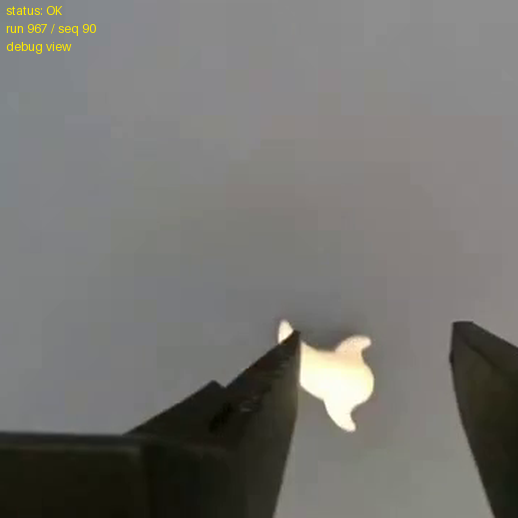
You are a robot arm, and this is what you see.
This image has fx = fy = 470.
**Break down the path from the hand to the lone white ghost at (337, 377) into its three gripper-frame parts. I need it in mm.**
6 mm left, 26 mm down, 26 mm forward.

